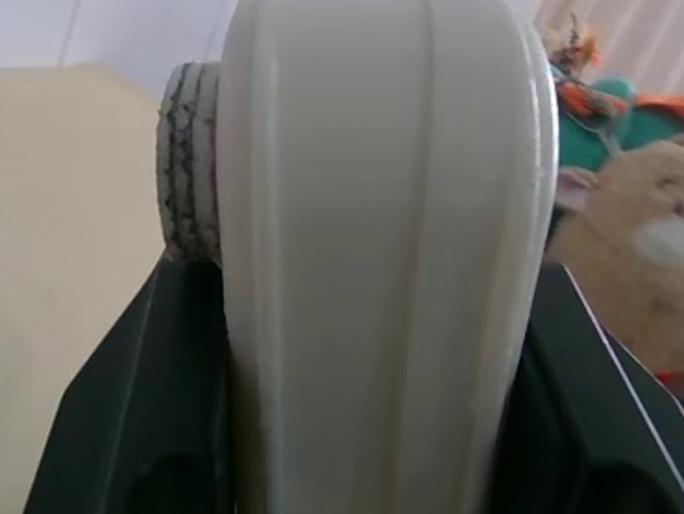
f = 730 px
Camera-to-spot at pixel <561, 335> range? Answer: 2.7 in.
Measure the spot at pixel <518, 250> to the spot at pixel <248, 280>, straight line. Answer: 0.9 in.
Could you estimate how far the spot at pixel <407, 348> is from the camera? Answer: 2.5 in.
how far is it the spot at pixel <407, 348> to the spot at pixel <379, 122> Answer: 0.7 in.
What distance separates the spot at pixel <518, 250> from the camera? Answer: 2.4 in.
